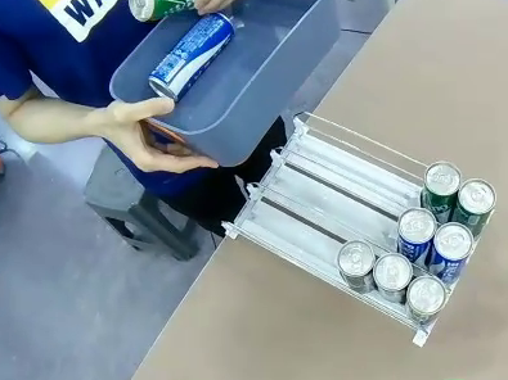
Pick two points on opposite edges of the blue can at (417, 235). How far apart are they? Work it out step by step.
Physical size ≈ 4.5 cm
Edge pixels: (398, 230), (431, 240)
Size in pixels = √((431 − 398)² + (240 − 230)²) = 34 px
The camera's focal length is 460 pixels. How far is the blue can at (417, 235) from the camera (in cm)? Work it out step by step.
Depth = focal length × physical size ÷ size in pixels = 460 × 4.5 ÷ 34 = 60.9 cm
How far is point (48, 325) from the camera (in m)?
1.758
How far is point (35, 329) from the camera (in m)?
1.761
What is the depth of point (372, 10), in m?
2.011
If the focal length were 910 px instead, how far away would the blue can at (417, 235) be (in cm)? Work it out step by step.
Depth = focal length × physical size ÷ size in pixels = 910 × 4.5 ÷ 34 = 120.4 cm
